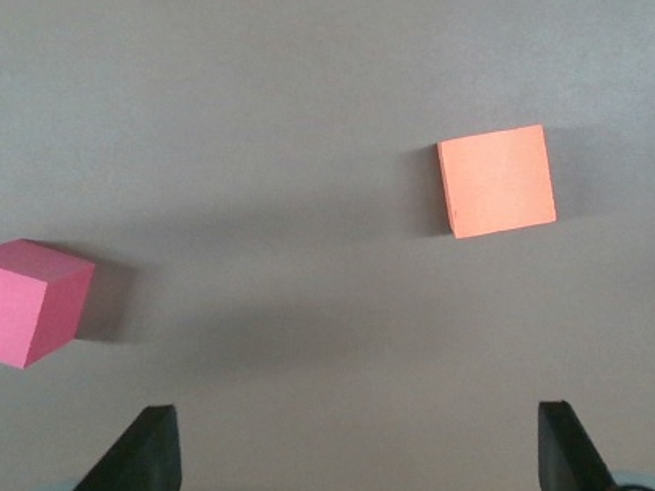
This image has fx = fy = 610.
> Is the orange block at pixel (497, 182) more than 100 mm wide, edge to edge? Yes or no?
no
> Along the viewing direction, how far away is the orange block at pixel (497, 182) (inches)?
14.4 in
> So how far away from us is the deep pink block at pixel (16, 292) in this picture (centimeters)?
37.9 cm
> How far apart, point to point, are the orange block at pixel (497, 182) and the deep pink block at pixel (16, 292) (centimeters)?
30.7 cm
